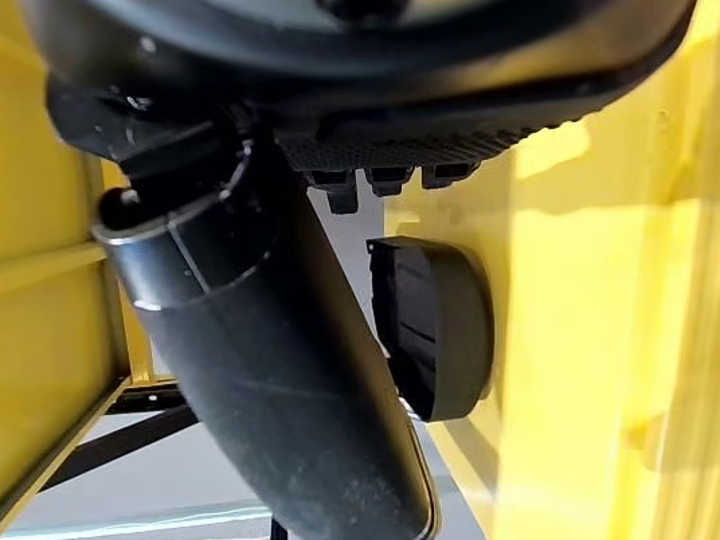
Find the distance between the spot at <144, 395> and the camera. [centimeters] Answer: about 56.4 centimeters
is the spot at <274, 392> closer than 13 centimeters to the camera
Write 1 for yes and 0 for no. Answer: 1
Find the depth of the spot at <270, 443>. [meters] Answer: about 0.070 meters
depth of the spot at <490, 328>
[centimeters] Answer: about 26.5 centimeters
